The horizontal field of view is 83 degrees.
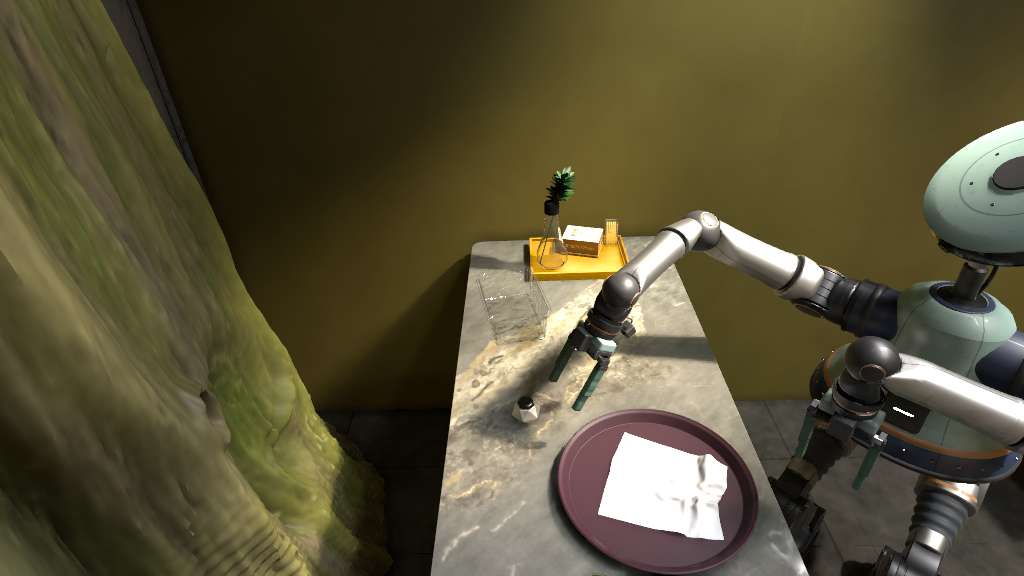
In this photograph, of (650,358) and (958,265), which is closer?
(650,358)

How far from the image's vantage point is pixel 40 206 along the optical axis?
0.689m

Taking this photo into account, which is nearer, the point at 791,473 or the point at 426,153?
the point at 791,473

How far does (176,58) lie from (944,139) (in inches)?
84.66

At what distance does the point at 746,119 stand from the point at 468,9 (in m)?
0.822

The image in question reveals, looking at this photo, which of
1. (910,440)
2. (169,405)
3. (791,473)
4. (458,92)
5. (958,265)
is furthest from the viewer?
(958,265)

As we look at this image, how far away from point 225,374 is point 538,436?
0.650 m

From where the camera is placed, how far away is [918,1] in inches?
57.46

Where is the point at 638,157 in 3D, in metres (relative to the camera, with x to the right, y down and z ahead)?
(0.371, -0.383, 1.694)

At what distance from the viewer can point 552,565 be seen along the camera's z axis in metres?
0.938

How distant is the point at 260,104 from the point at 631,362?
1226 millimetres

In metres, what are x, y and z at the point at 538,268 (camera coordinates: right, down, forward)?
(0.076, -0.056, 1.660)

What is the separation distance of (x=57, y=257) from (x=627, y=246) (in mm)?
1406

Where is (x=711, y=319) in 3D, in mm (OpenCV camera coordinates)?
(698, 110, 2023)

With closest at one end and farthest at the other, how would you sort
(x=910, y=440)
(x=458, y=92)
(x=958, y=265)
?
1. (x=910, y=440)
2. (x=458, y=92)
3. (x=958, y=265)

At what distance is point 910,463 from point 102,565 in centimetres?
145.5

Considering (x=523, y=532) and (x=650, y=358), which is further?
(x=650, y=358)

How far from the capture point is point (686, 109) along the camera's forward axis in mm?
1615

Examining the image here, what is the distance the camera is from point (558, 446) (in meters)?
1.141

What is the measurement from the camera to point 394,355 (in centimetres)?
212.3

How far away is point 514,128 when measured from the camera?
164.8cm

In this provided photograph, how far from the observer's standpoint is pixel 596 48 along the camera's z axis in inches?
60.10

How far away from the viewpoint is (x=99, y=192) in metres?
0.801
